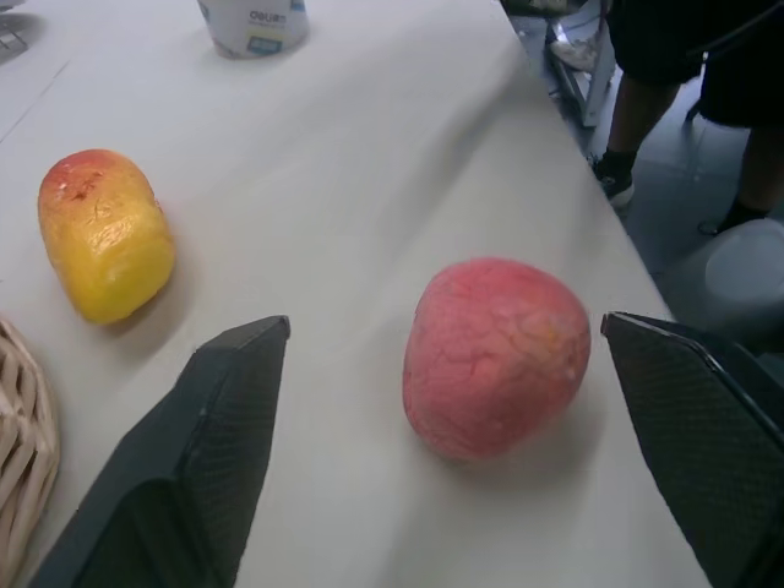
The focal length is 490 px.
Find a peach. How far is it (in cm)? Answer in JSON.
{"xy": [495, 355], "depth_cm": 12.2}
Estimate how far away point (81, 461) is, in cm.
17.7
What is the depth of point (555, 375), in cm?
12.4
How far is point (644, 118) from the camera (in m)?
1.006
